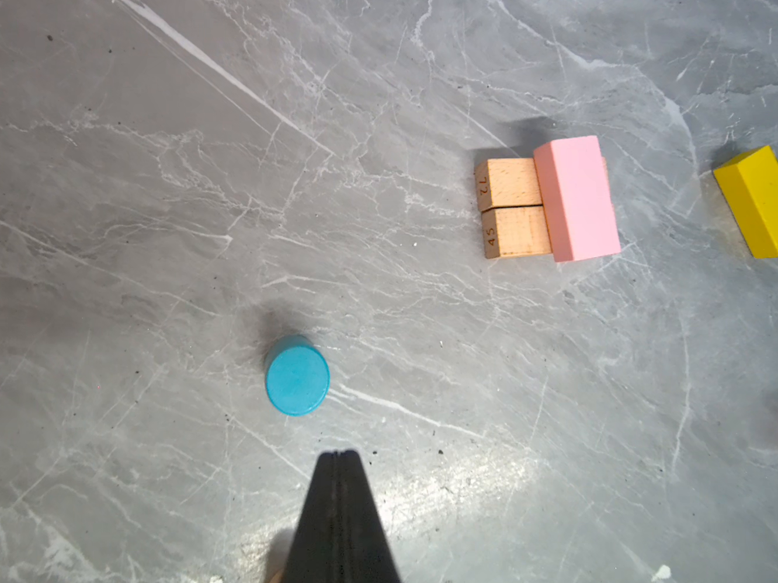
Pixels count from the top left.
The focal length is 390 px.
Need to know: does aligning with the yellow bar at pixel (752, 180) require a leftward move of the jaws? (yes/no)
No
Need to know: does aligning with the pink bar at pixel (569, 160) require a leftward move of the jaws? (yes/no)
No
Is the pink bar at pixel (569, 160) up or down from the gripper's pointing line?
You'd move up.
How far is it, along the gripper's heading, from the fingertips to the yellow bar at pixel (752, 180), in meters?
Approximately 0.172 m.
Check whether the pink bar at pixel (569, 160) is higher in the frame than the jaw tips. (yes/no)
Yes.
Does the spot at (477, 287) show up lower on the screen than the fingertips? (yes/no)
No.
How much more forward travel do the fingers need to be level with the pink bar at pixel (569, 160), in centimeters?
Roughly 14.1 cm ahead of the tips.
